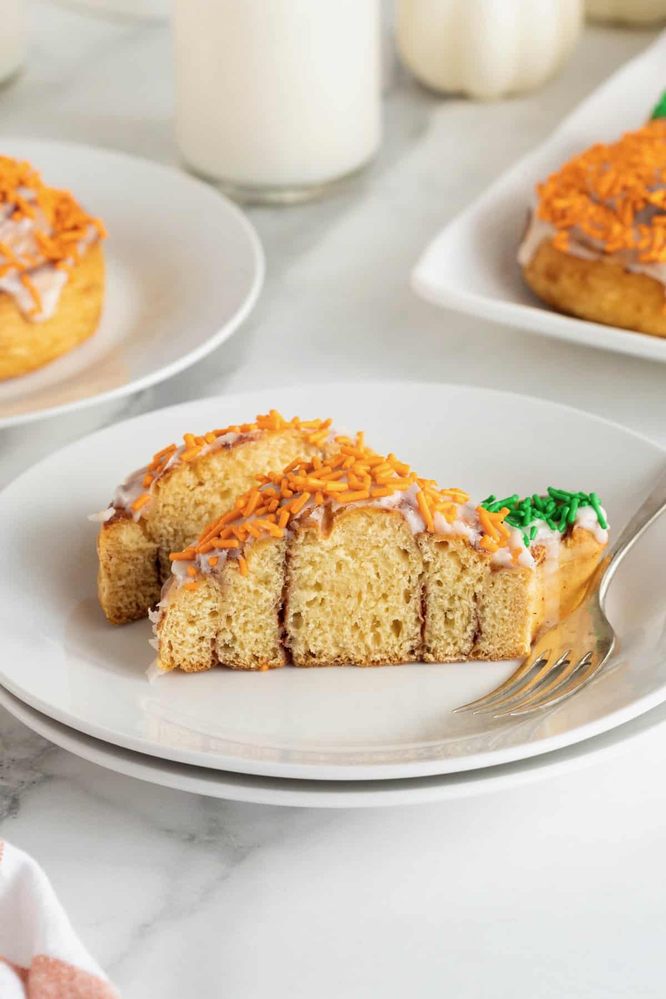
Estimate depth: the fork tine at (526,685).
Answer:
Around 0.416 meters.
